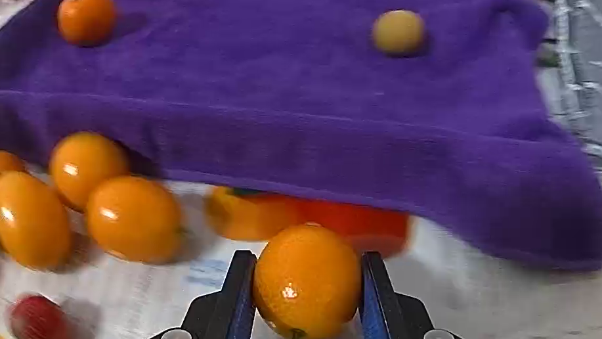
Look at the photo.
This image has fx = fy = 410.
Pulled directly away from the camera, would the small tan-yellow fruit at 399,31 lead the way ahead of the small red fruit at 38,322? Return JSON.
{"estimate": "yes"}

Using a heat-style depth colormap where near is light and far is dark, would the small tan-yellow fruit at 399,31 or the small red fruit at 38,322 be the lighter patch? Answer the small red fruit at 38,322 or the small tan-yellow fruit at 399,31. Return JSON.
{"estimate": "the small red fruit"}

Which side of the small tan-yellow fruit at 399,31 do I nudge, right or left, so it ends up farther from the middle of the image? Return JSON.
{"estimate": "left"}

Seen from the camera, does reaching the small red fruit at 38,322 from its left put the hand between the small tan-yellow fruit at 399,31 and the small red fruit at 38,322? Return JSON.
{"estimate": "no"}

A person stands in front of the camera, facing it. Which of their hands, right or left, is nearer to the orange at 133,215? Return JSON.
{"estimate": "right"}

